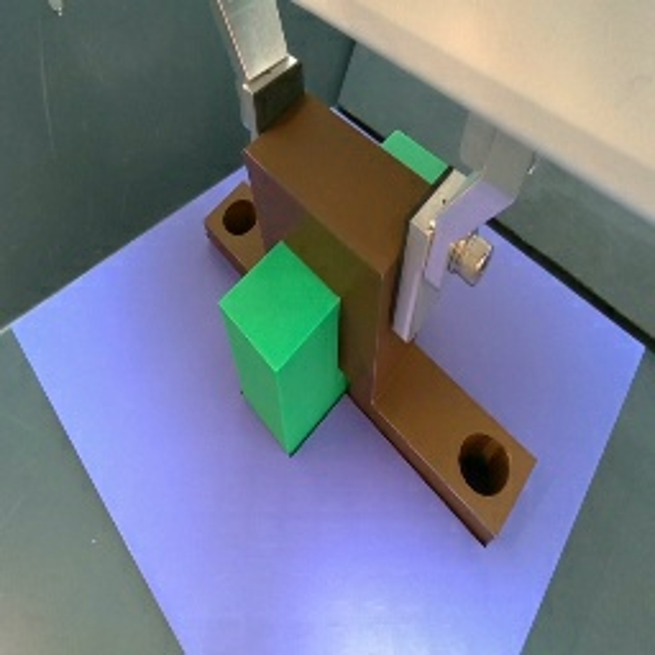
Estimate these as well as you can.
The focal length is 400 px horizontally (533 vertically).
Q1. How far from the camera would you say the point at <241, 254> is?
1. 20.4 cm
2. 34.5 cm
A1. 1.

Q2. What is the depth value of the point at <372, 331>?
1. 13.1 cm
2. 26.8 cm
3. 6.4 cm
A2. 1.

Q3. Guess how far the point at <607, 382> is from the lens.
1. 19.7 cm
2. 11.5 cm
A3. 1.

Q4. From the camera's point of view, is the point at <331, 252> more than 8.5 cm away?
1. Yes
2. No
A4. 1.

